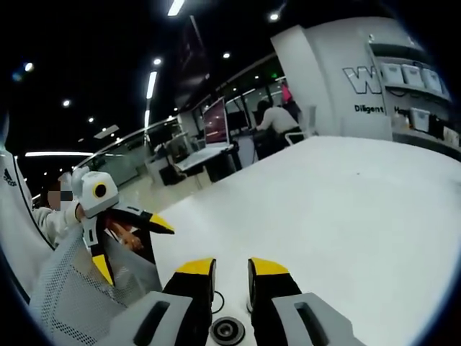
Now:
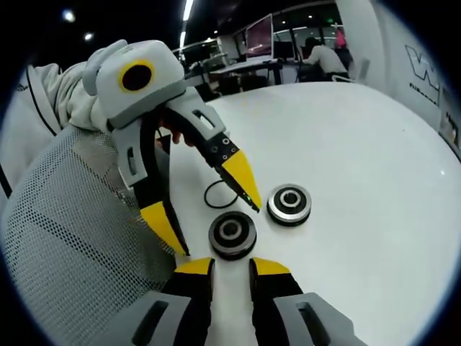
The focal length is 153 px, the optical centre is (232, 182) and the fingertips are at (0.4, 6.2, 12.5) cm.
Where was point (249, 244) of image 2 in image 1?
[240, 336]
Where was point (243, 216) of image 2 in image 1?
[232, 320]
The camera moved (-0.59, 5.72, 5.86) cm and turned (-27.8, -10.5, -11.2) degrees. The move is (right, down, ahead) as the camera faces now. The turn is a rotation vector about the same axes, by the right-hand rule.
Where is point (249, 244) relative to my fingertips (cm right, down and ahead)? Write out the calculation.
Same point in image 1: (240, 336)
Lens distortion: too large to triangulate
Estimated depth ~ 11.8 cm
Right of the camera ~ 1.4 cm
Down from the camera ~ 5.1 cm
From the fingertips = (right, down, depth) - fingertips = (1.4, 5.1, 11.8) - (0.4, 6.2, 12.5) = (1.0, -1.1, -0.7) cm
Is that point where the fingertips would close? maybe
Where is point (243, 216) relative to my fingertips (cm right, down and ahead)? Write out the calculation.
Same point in image 1: (232, 320)
Lens distortion: too large to triangulate
Estimated depth ~ 13.5 cm
Right of the camera = (x - centre x) * depth / focal length = (243 - 232) * 13.5 / 153 = 1.0 cm
Down from the camera = (y - centre y) * depth / focal length = (216 - 182) * 13.5 / 153 = 3.0 cm
From the fingertips = (right, down, depth) - fingertips = (1.0, 3.0, 13.5) - (0.4, 6.2, 12.5) = (0.6, -3.2, 1.0) cm
Is that point where the fingertips would close? no
